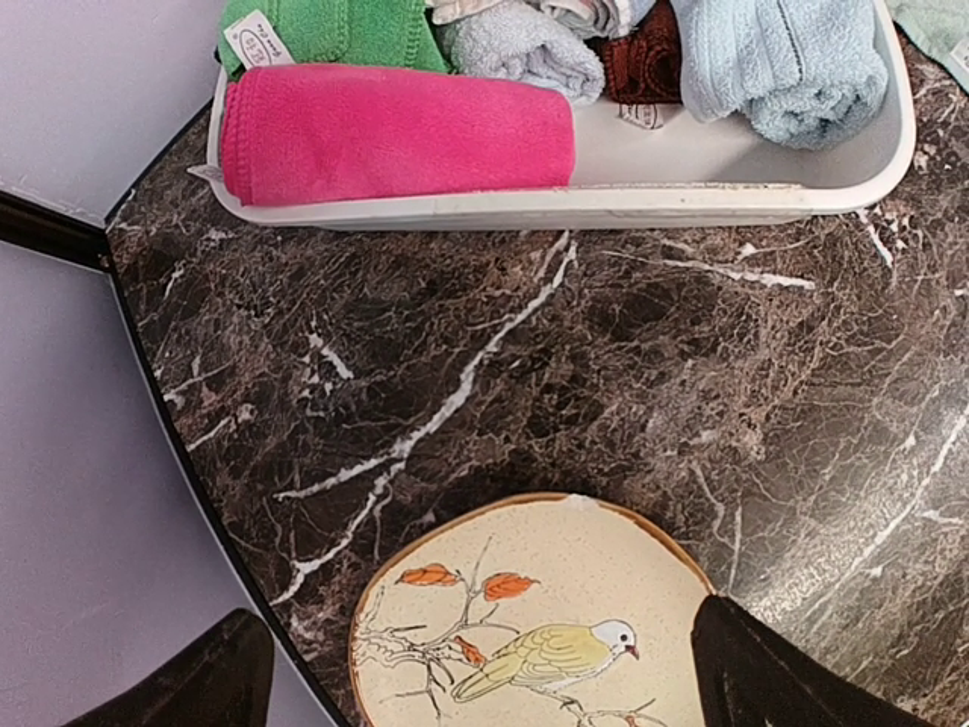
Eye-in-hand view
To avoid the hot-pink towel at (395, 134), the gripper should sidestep right.
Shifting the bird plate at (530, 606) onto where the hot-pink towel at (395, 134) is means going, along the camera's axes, 60 millimetres left, 214 millimetres up and 47 millimetres back.
